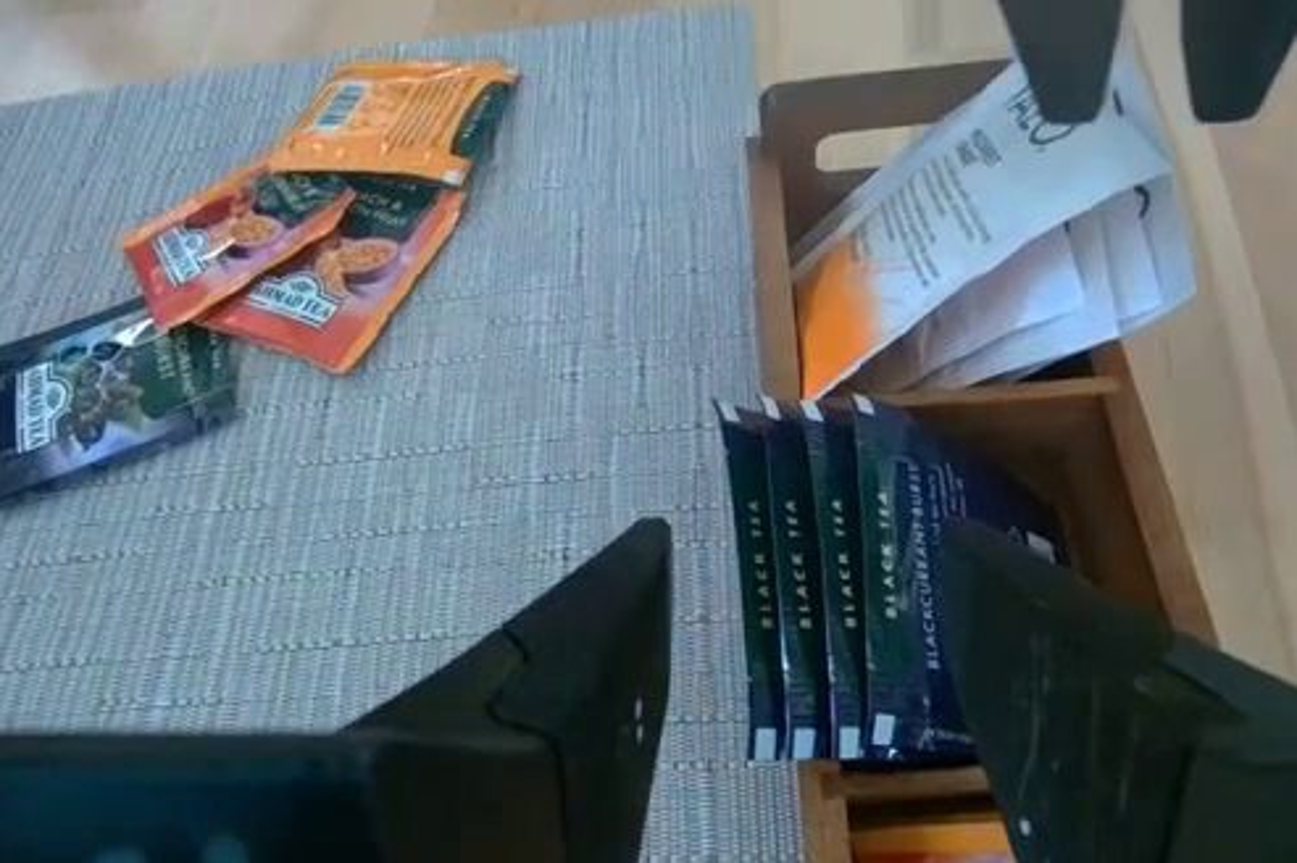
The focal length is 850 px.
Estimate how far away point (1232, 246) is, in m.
0.251
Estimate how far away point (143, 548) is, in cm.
24.4
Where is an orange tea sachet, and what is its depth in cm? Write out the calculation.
Location: (253, 219)
Endpoints: (142, 287), (336, 175)
Span in the image = √((336 − 142)² + (287 − 175)²) = 224 px
Actual span ≈ 7.5 cm
Depth = focal length × actual span ÷ span in the image = 850 × 7.5 ÷ 224 = 28.5 cm
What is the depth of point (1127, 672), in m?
0.065
